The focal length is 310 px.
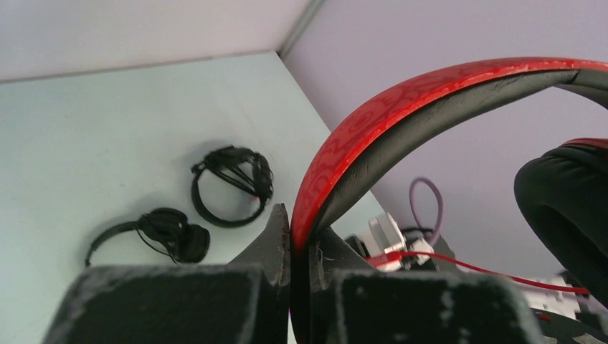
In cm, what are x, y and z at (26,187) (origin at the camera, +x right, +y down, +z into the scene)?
(-44.3, 2.3, 48.4)

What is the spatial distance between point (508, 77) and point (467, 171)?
75.9 cm

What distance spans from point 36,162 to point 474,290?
0.665m

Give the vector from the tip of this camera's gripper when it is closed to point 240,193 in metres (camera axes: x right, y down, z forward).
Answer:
(-0.144, 0.028, 0.538)

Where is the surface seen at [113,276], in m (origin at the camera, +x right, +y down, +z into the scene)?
(-0.021, 0.011, 0.033)

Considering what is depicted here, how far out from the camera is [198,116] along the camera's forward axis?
71.6 cm

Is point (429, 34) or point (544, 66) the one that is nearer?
point (544, 66)

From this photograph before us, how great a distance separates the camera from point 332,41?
2.914 feet

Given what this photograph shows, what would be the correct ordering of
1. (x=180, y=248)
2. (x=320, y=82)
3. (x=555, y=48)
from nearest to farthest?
1. (x=180, y=248)
2. (x=555, y=48)
3. (x=320, y=82)

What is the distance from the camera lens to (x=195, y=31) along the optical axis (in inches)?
27.66

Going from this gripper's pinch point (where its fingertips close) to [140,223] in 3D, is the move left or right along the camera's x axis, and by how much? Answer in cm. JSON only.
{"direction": "left", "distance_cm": 27.7}

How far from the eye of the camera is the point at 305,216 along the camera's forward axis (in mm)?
99

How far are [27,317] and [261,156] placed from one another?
1.478ft

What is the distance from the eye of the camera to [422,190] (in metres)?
0.864

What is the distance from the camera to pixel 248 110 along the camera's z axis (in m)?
0.809

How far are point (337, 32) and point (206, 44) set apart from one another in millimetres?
359

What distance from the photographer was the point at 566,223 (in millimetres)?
125

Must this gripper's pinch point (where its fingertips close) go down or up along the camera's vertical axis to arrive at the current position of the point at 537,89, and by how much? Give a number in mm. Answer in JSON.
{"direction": "up", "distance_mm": 43}

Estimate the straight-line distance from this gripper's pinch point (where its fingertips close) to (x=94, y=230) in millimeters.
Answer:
507

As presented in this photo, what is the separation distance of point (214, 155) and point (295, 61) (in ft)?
1.698

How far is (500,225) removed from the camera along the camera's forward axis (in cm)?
75.9

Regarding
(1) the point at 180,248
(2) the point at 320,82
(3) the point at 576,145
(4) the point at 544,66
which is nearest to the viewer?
(4) the point at 544,66

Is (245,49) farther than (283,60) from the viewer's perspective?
No

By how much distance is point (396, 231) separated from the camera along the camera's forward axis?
0.343 metres

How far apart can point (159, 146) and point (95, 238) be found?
0.214 m

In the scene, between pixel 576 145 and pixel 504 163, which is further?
pixel 504 163

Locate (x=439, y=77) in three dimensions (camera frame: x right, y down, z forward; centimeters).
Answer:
(4.2, -3.0, 9.7)
